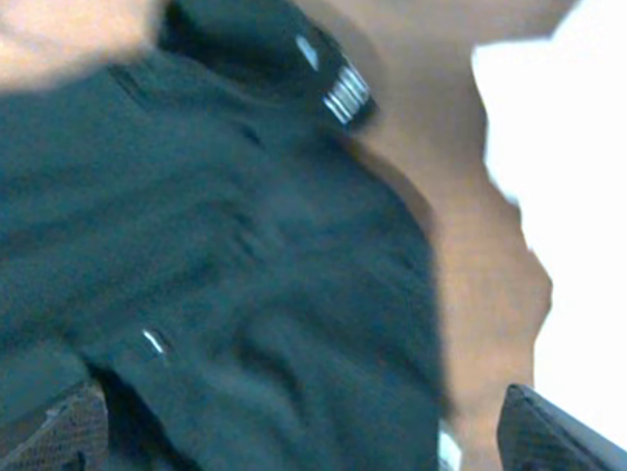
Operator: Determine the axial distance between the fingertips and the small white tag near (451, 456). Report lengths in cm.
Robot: About 11.8 centimetres
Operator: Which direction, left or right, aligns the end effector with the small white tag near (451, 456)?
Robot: Right
